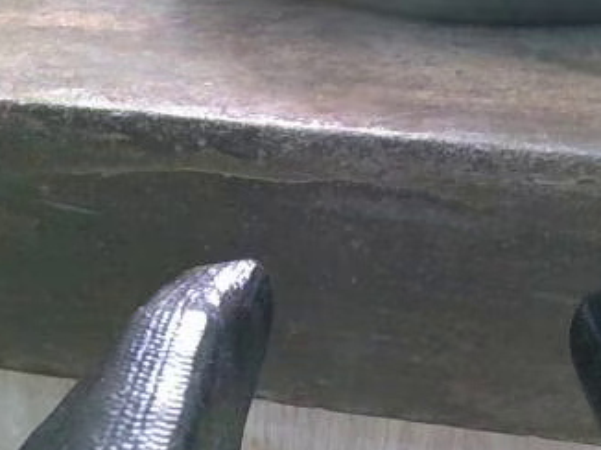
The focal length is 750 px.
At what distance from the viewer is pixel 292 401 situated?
187mm

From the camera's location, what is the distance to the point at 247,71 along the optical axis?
172 millimetres

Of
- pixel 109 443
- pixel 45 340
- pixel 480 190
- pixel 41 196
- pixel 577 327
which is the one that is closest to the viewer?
pixel 109 443

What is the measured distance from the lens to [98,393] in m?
0.069

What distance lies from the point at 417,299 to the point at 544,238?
0.031 metres

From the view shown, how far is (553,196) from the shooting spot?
0.138 meters

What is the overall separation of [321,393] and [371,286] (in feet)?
0.119

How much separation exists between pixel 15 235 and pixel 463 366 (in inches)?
4.12

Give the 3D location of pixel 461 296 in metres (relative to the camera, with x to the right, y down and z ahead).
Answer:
(0.034, 0.015, 0.156)

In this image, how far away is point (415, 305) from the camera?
16.0 centimetres

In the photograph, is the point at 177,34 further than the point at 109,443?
Yes

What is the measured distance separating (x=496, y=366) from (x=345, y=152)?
6.1 cm

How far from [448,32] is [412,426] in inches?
4.34

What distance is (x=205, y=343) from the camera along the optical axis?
7.6cm

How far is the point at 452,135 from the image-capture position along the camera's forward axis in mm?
141

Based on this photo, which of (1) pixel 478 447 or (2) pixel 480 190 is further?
(1) pixel 478 447

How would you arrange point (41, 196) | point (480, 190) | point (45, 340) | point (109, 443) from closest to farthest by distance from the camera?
1. point (109, 443)
2. point (480, 190)
3. point (41, 196)
4. point (45, 340)

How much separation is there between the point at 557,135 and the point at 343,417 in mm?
112

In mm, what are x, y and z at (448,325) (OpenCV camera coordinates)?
(32, 22, 161)

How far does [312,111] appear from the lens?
0.496ft

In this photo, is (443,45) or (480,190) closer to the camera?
(480,190)

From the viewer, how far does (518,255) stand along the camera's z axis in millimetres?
147

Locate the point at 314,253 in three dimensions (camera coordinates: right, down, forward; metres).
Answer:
(0.003, 0.006, 0.158)
